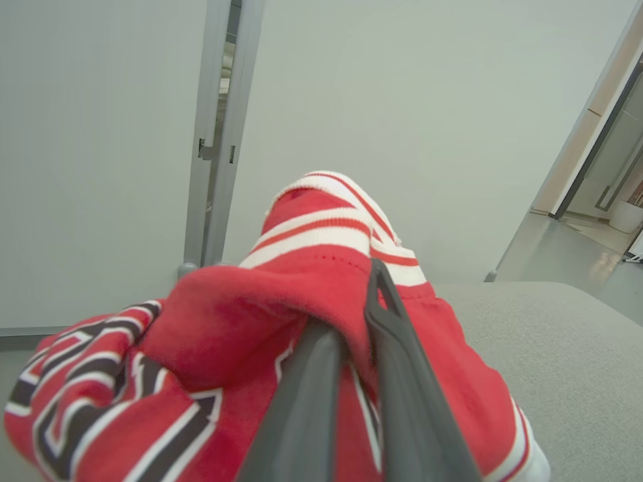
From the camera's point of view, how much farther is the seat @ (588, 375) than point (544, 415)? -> about 3.9 in
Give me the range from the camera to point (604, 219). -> about 150.4 in
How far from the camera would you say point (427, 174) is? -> about 32.5 in
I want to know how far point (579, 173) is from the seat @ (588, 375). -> about 153.6 in
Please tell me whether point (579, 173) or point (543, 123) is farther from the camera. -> point (579, 173)
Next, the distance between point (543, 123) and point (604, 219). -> about 163.7 in
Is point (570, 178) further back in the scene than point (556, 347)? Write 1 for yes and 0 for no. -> 1
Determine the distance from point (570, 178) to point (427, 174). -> about 143.2 in
